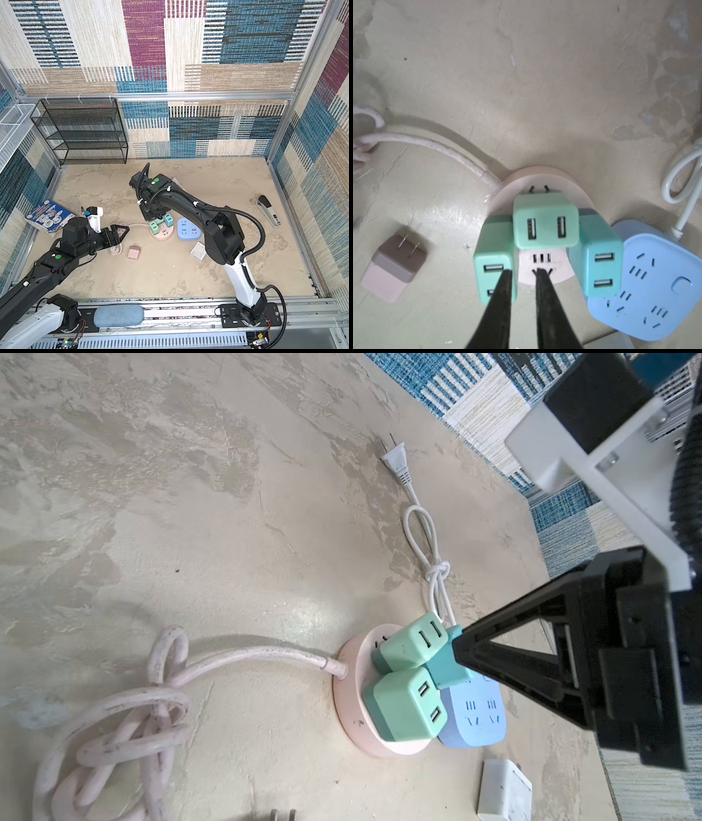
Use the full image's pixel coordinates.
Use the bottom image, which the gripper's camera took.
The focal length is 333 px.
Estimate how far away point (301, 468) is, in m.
0.31
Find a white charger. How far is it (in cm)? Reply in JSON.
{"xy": [505, 795], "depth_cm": 32.8}
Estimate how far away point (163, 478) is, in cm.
22.2
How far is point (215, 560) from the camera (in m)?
0.23
